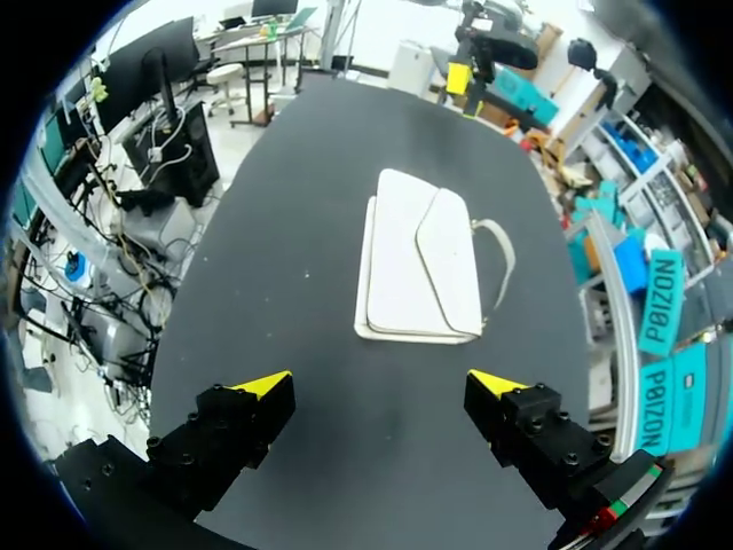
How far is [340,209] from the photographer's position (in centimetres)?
31.7

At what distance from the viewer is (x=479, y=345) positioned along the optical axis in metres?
0.289

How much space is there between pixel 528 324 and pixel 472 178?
0.986 ft

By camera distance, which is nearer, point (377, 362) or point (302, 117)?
point (377, 362)

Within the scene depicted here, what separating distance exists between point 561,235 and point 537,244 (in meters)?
0.144

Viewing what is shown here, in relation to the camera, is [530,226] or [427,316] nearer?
[427,316]

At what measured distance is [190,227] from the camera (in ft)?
2.778

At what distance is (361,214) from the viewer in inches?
12.67

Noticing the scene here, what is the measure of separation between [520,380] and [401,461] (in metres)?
0.198

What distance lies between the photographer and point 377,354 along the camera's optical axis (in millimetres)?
255

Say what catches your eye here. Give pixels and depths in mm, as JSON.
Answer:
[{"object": "bag", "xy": [418, 270], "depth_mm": 243}]

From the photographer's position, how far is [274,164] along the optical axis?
12.73 inches

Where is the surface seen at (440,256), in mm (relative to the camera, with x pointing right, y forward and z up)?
(66, 257, 32)

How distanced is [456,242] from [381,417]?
213 mm

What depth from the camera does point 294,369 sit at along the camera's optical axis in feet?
0.743

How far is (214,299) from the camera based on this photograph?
228 mm

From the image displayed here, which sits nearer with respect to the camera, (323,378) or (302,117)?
(323,378)

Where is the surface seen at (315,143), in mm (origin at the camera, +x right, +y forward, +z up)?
(-111, 363, 247)
